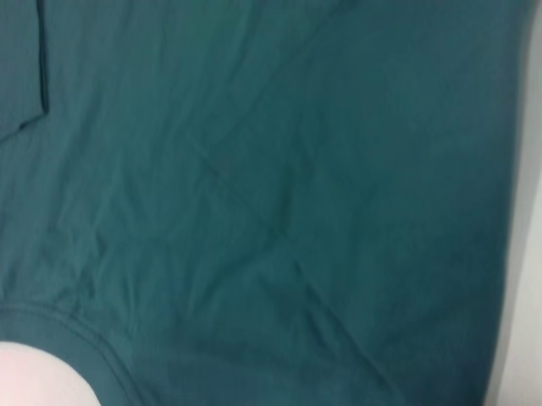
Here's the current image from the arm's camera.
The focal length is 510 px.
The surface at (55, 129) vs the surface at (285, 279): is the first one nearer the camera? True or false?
False
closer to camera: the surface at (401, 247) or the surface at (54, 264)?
surface at (401, 247)
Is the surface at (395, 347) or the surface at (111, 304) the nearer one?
surface at (395, 347)
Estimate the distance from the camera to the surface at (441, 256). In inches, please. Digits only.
8.2
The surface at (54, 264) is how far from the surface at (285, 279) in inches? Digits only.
6.7
